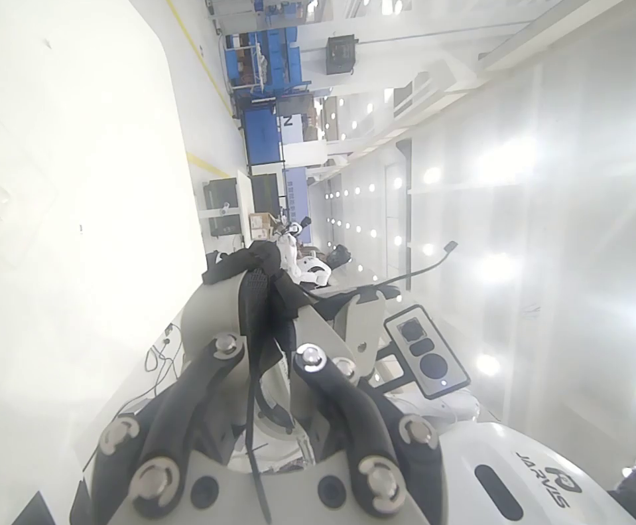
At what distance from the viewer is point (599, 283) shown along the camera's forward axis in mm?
3833

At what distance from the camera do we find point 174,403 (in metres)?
0.07

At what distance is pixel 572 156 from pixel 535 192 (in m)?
0.51

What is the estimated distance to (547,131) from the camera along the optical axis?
13.801 feet

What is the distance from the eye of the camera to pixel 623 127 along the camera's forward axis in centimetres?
355.3

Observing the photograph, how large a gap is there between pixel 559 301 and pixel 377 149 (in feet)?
14.68

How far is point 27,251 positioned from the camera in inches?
9.66

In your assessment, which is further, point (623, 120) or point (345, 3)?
point (345, 3)

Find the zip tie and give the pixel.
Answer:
[253, 410]

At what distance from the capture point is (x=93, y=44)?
40.9 centimetres

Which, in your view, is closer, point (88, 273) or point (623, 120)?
point (88, 273)

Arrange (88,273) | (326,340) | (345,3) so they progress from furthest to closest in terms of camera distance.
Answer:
(345,3), (88,273), (326,340)

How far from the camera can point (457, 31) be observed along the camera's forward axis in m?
4.70

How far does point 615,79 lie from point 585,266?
191.9 centimetres

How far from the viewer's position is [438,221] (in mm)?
5773

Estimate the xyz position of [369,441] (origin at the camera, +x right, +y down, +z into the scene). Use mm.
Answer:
(11, 42, 68)

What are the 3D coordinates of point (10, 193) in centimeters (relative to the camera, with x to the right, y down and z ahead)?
(-28.1, -6.3, 23.6)

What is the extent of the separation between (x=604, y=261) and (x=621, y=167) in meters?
0.98
